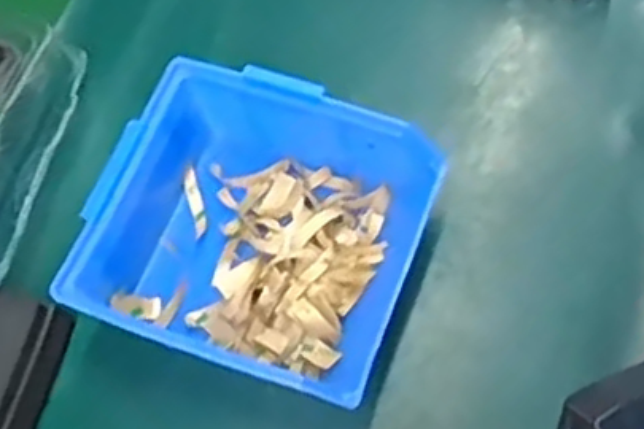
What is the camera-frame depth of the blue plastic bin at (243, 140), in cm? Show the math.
Edge pixels: (101, 175), (403, 287)
Actual size across the view ≈ 14.9 cm
Size in the image = sqrt((403 - 101)^2 + (287 - 175)^2) = 322 px
Focal length ≈ 900 px
Distance from the camera = focal length * actual size / size in the image = 900 * 14.9 / 322 = 41.6 cm
